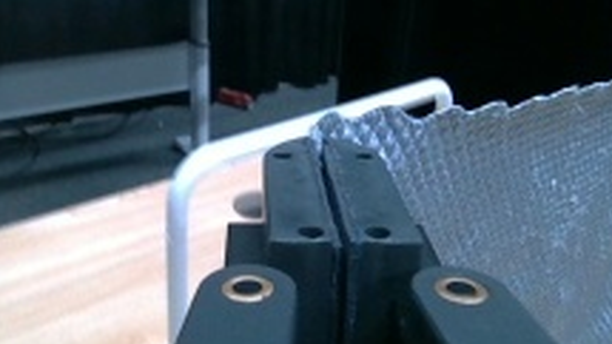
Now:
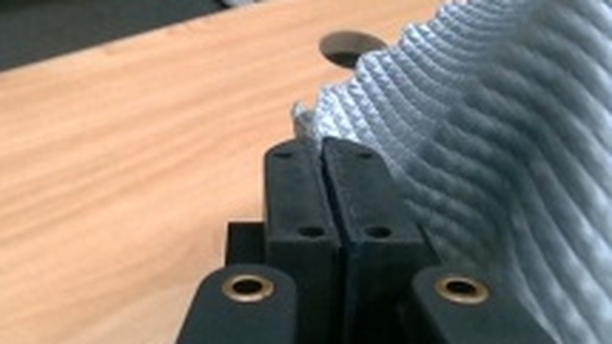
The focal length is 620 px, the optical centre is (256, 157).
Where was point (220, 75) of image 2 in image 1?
[155, 227]
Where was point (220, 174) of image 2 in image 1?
[144, 297]
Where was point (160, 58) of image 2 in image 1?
[112, 216]
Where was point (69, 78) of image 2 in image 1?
[42, 233]
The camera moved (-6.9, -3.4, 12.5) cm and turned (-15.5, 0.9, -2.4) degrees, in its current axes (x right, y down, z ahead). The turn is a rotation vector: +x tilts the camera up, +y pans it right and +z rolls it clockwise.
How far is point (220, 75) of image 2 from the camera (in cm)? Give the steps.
Same point in image 1: (155, 227)
Lens distortion: small
Without the rotation = (155, 227) rotated by (15.5, -0.9, 2.4) degrees = (145, 54)
Shift in x = 145 - 220 = -75 px
Pixels from centre = 145 - 256 = -111 px
Depth = (focal length * move right - pixels from centre * move ahead) / shift = (620 * (-6.9) - (-111) * 12.5) / (-75) = (-4278 - (-1387.5)) / (-75) = -2890.5 / (-75) = 38.5 cm
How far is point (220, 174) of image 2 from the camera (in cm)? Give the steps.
Same point in image 1: (144, 297)
Lens distortion: small
Without the rotation = (144, 297) rotated by (15.5, -0.9, 2.4) degrees = (134, 122)
Shift in x = 134 - 220 = -86 px
Pixels from centre = 134 - 256 = -122 px
Depth = (focal length * move right - pixels from centre * move ahead) / shift = (620 * (-6.9) - (-122) * 12.5) / (-86) = (-4278 - (-1525)) / (-86) = -2753 / (-86) = 32.0 cm
